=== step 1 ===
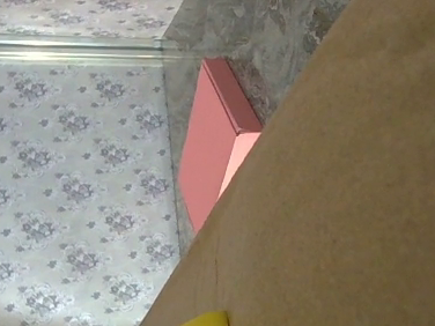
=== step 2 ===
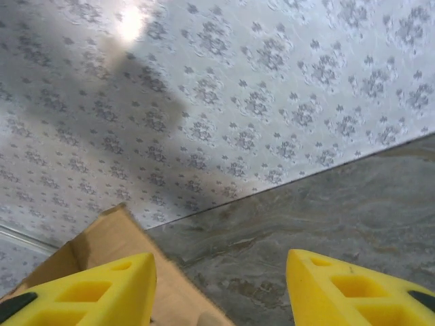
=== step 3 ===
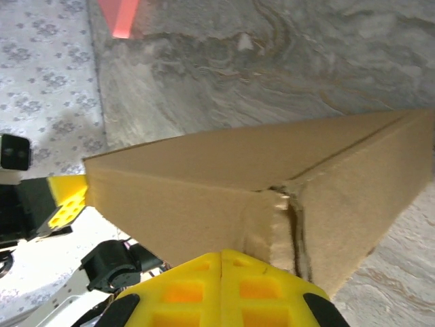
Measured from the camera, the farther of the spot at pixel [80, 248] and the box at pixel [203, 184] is the spot at pixel [80, 248].
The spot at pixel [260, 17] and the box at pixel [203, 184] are 22.7 cm apart.
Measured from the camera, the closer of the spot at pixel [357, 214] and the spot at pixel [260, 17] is the spot at pixel [357, 214].
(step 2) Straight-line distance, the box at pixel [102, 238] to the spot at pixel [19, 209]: 71.3 cm.
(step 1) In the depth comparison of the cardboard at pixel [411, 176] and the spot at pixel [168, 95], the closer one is the cardboard at pixel [411, 176].
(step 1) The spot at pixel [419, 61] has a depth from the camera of 6.8 cm.
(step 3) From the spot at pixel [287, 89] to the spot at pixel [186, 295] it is 23.0 cm.
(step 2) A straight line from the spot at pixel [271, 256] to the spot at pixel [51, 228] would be 67.7 cm long.
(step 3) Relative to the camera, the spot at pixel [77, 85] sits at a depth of 68.4 cm.
